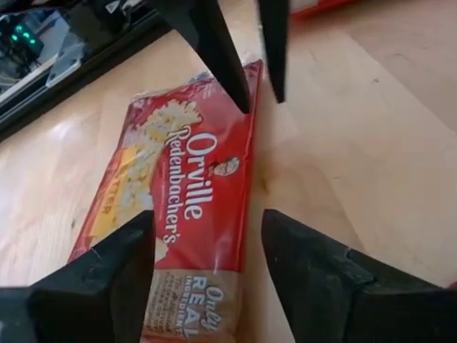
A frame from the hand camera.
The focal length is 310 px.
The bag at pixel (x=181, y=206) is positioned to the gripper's left.
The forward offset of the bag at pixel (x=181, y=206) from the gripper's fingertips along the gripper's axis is 0.041 metres.
